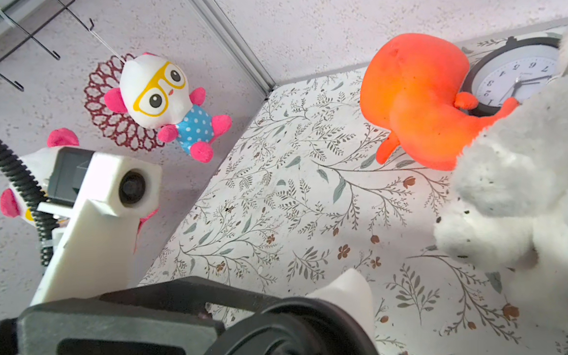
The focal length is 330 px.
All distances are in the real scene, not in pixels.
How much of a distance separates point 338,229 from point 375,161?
9.8cm

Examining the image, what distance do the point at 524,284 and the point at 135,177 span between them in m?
0.25

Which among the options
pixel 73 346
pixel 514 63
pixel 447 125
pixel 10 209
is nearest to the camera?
pixel 73 346

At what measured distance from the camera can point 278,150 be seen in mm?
595

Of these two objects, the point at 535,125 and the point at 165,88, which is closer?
the point at 535,125

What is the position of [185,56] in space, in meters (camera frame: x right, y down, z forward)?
(-0.198, -0.237, 0.745)

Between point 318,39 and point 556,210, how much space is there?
1.905ft

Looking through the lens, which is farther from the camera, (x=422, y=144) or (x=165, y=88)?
(x=165, y=88)

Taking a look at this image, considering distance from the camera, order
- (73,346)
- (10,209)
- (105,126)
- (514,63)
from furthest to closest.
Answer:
(105,126) > (10,209) > (514,63) > (73,346)

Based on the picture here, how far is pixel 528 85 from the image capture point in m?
0.29

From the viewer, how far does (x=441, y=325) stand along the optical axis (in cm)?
24.4

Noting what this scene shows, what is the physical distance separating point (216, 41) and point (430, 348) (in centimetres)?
73.1

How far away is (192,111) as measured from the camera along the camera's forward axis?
67.8cm

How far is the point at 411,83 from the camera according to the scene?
32.2cm

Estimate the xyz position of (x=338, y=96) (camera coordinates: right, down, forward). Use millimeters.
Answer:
(101, -134, 572)

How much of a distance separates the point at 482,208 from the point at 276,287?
0.28 m

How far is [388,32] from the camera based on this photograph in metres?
0.55

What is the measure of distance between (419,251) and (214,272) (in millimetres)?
310

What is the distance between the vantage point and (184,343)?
0.456ft

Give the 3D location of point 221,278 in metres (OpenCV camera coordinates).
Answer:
(-0.083, 0.134, 0.476)

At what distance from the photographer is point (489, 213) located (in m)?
0.16

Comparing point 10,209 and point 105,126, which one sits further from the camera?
point 105,126

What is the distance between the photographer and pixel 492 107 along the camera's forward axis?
0.28 meters
